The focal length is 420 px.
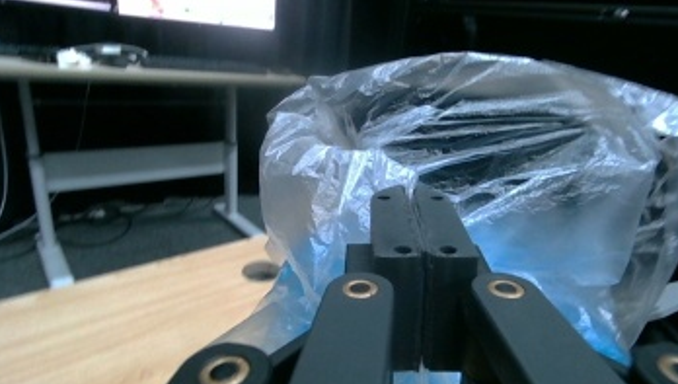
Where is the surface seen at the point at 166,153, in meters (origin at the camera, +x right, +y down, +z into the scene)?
(-0.716, -0.162, 1.812)

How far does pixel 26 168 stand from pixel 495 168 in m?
1.92

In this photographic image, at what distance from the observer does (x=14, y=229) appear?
5.465ft

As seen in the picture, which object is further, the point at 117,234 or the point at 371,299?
the point at 117,234

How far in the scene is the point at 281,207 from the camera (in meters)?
0.14

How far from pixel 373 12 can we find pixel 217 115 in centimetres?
84.3

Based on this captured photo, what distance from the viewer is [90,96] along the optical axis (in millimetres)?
1702

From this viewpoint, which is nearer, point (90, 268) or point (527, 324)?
point (527, 324)

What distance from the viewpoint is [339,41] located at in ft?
6.78

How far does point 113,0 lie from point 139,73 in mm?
405

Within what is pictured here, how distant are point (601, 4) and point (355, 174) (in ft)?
3.83

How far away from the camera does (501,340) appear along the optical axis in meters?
0.06

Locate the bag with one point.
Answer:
(536, 170)

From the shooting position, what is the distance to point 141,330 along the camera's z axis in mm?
420

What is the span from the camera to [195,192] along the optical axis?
7.071 ft

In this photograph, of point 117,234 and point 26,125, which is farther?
point 117,234

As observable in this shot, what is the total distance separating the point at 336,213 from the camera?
127mm

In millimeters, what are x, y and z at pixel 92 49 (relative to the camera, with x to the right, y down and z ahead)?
(-819, -474, 1463)
